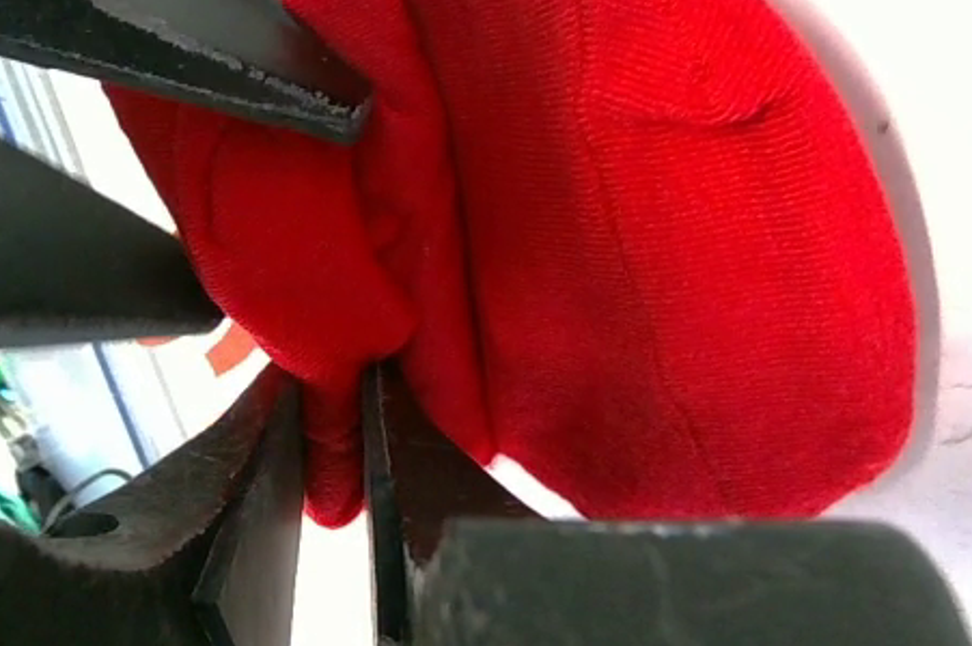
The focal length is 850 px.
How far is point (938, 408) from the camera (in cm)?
8.9
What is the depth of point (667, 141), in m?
0.094
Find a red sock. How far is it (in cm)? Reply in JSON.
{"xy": [606, 225], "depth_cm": 10.6}
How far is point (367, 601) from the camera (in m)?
0.232
